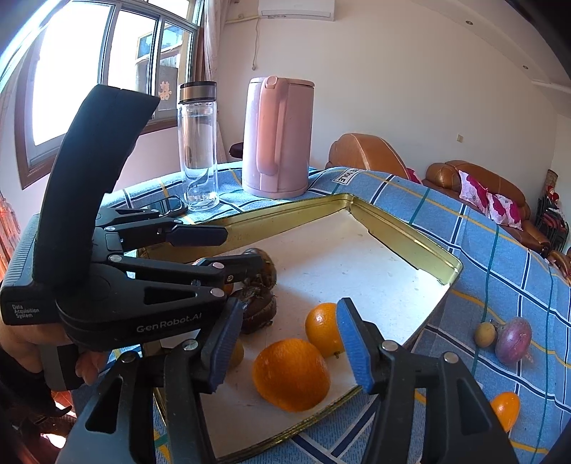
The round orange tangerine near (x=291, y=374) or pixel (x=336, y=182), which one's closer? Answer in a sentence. Checking pixel (x=336, y=182) against the round orange tangerine near (x=291, y=374), the one with less depth is the round orange tangerine near (x=291, y=374).
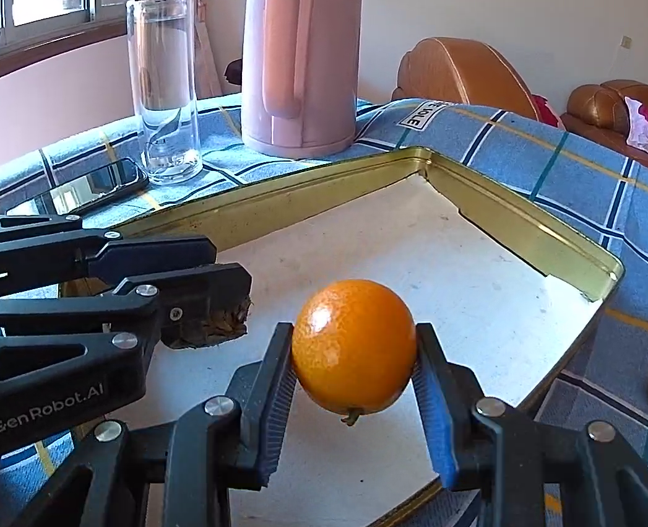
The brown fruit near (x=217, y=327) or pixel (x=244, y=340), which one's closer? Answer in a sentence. Checking pixel (x=244, y=340) against the brown fruit near (x=217, y=327), the one with less depth is the brown fruit near (x=217, y=327).
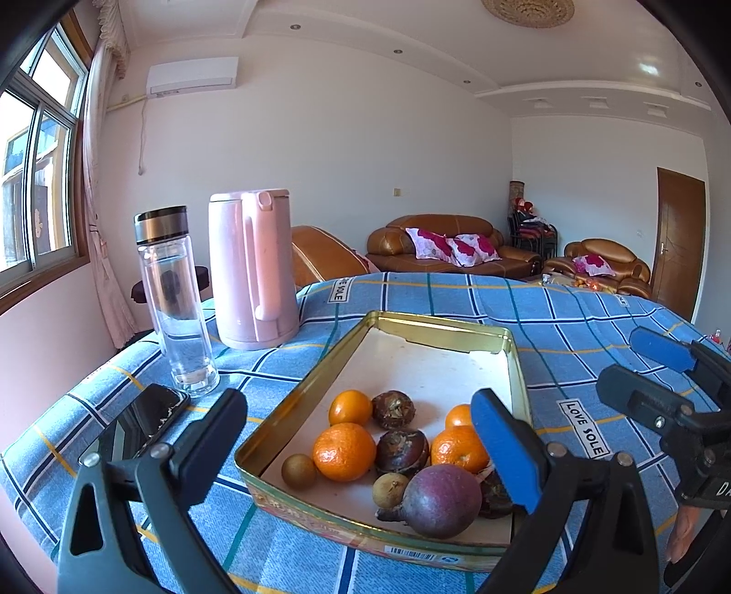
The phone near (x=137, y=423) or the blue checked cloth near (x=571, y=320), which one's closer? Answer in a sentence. Checking the blue checked cloth near (x=571, y=320) against the phone near (x=137, y=423), the one with less depth is the phone.
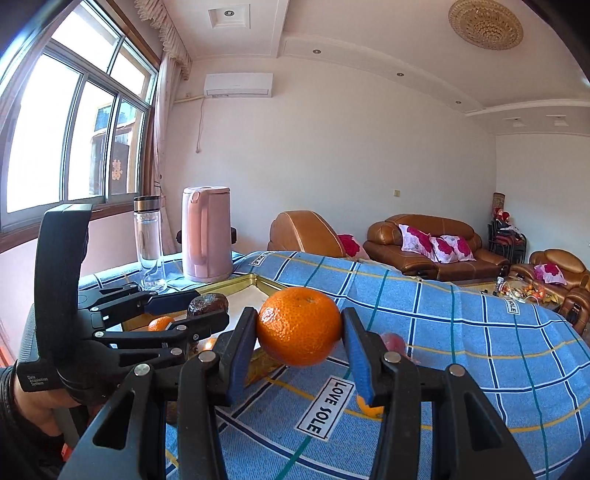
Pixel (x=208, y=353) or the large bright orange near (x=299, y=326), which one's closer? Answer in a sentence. Checking the large bright orange near (x=299, y=326) against pixel (x=208, y=353), the one with less depth is pixel (x=208, y=353).
